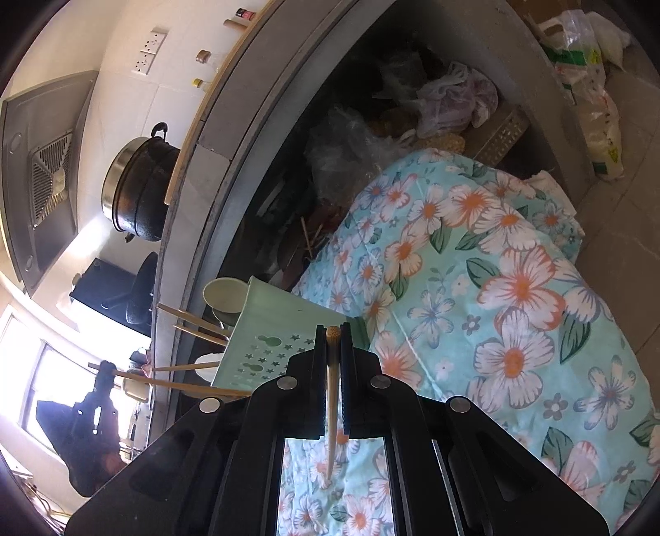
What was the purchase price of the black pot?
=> The photo cannot show that.
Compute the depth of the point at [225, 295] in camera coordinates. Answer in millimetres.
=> 255 mm
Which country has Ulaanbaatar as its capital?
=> Mongolia
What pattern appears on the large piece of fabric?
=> The fabric bears a floral print of large blossoms and green leaves.
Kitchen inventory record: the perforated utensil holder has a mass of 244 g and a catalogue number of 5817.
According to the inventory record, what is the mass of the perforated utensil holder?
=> 244 g
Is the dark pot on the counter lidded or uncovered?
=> It appears to be lidded.
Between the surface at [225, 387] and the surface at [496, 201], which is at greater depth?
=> the surface at [225, 387]
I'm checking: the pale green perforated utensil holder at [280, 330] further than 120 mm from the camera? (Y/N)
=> Y
